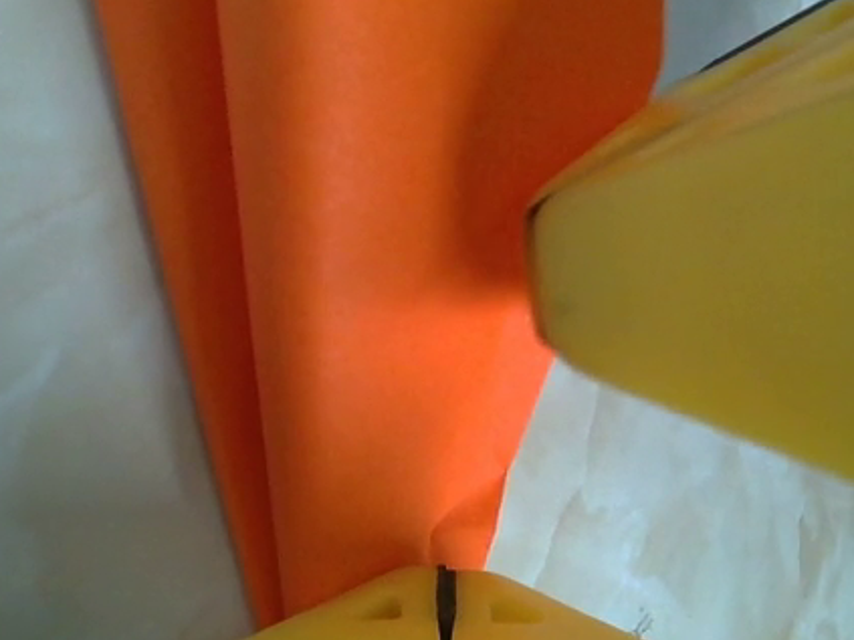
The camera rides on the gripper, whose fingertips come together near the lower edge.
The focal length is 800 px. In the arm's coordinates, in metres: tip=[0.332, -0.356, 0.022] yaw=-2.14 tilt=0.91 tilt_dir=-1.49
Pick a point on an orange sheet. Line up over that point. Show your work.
Orange sheet: at (370, 33)
Going straight down, the gripper lands at: (410, 601)
Error right in the image ≈ -0.021 m
Error up in the image ≈ 0.060 m
Image right, in the arm's axes = (cos(yaw), sin(yaw)) = (cos(-2.14), sin(-2.14)) = (-0.539, -0.842)
Image up, in the arm's axes = (-sin(yaw), cos(yaw)) = (0.842, -0.539)
Move = error right × image right + error up × image up = -0.021 × (-0.539, -0.842) + 0.060 × (0.842, -0.539) = (0.062, -0.015) m
Target = tip + move = (0.332, -0.356) + (0.062, -0.015) = (0.394, -0.371) m
Distance to move = √(0.062² + (-0.015)²) = 0.064 m
Already lined up (within 0.02 m)? 0.064 ≥ 0.02, so no
